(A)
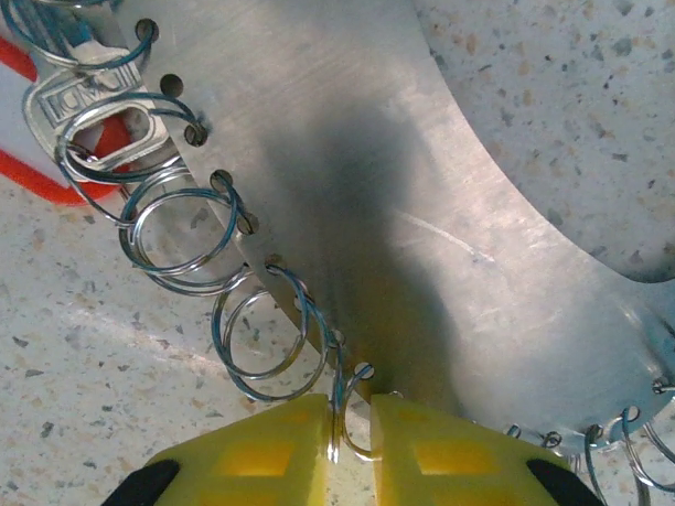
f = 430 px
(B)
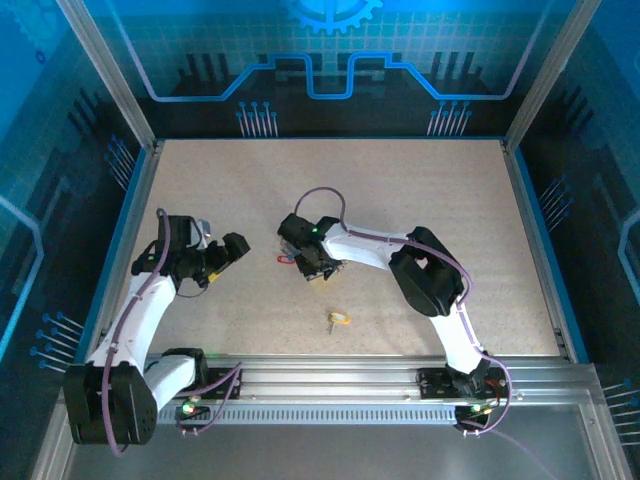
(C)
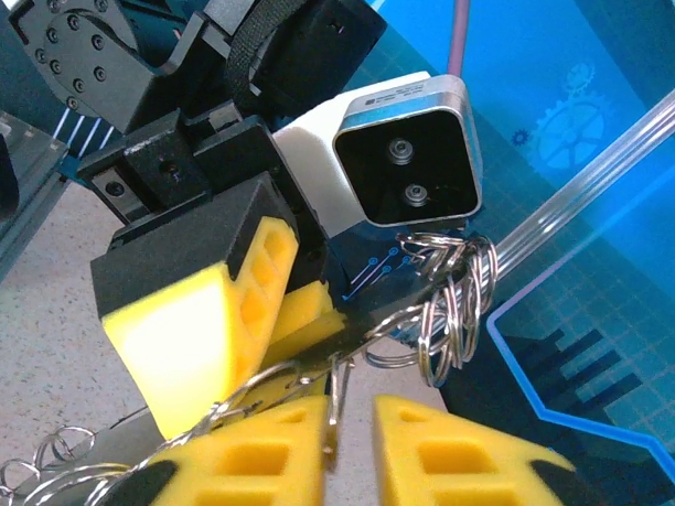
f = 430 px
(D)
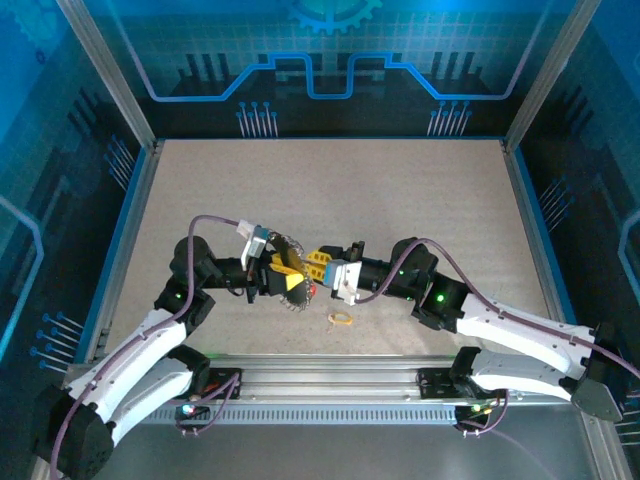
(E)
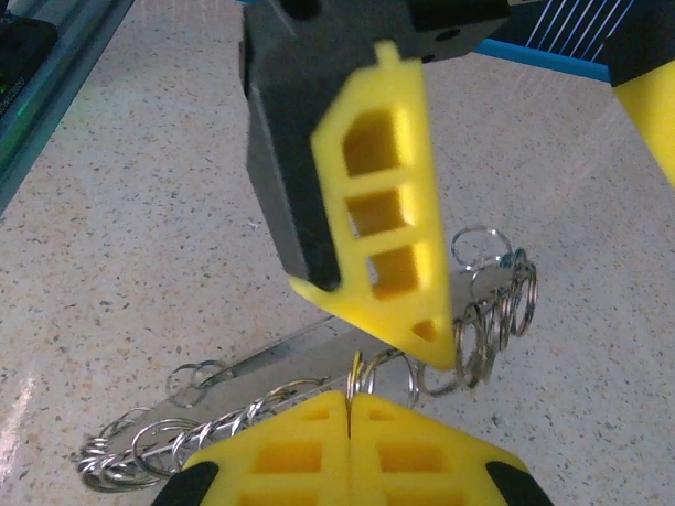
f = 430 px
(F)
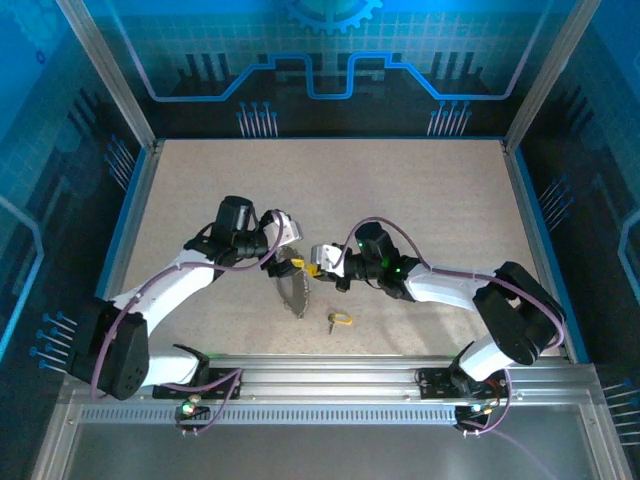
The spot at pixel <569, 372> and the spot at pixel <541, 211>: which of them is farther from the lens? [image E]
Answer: The spot at pixel <541, 211>
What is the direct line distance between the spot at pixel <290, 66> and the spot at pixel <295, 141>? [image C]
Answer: ~5.4 centimeters
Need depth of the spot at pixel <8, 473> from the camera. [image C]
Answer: ~30.8 centimeters
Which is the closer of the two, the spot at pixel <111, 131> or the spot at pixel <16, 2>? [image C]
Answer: The spot at pixel <16, 2>
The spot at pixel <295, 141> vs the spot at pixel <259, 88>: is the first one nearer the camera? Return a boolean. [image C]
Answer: True
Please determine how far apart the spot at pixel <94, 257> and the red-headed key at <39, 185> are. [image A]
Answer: ~1.7 centimeters
